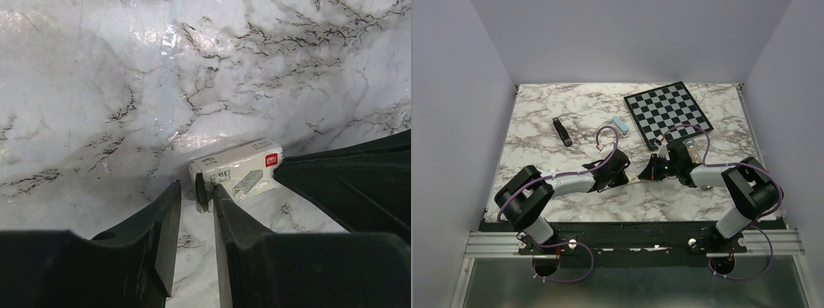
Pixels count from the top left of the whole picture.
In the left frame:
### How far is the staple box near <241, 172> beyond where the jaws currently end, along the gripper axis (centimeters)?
1.1 centimeters

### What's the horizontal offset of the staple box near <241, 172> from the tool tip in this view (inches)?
right by 1.1 inches

